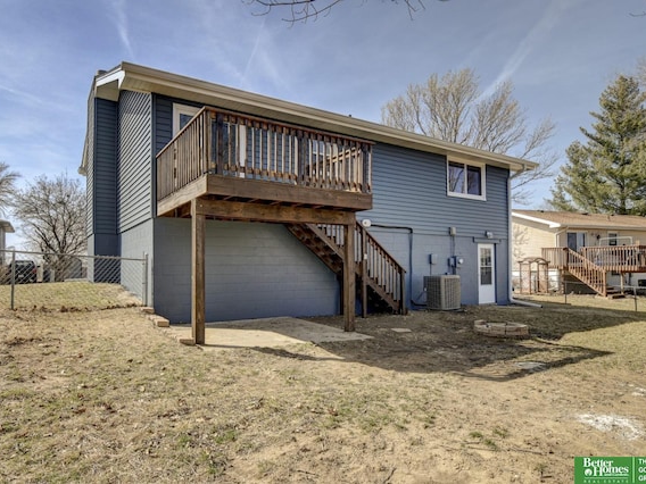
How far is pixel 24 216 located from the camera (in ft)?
77.8

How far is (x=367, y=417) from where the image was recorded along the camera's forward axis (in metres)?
3.42

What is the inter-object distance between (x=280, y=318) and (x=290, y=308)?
0.46 meters

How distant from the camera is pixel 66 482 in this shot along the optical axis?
2227 millimetres

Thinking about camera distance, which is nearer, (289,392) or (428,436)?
(428,436)

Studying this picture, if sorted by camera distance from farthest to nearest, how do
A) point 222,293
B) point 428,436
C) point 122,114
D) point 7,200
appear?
point 7,200, point 122,114, point 222,293, point 428,436

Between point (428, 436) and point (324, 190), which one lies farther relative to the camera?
point (324, 190)

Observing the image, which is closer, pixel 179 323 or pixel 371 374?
pixel 371 374

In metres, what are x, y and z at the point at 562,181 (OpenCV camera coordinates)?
(19.32, -4.91, 33.02)

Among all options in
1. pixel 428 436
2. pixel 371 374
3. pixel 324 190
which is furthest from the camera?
pixel 324 190

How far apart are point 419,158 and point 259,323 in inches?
267

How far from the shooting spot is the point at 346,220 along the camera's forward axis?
23.8ft

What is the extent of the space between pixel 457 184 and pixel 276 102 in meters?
6.85

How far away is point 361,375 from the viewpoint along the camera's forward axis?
4709 mm

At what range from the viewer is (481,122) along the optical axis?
22132mm

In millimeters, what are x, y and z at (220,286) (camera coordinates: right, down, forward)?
(-2079, 906, 8100)

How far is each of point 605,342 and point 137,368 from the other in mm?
7639

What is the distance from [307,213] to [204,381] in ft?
11.4

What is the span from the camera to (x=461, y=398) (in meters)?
4.04

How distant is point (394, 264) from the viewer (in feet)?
32.4

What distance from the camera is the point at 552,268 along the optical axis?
19.7 metres

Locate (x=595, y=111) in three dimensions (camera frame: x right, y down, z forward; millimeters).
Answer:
(20306, -9718, 30558)

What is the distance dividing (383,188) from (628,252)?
1358cm
